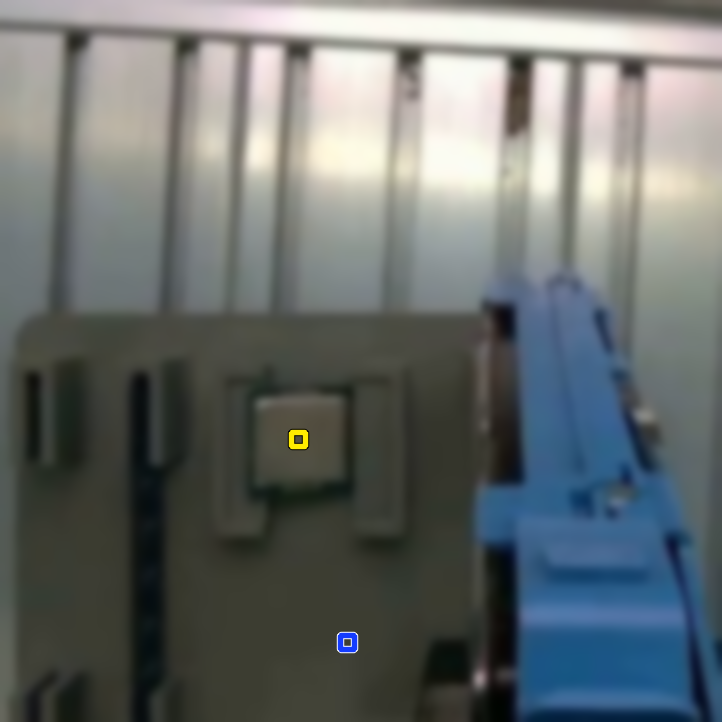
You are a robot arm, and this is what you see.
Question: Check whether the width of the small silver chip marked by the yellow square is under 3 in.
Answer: yes

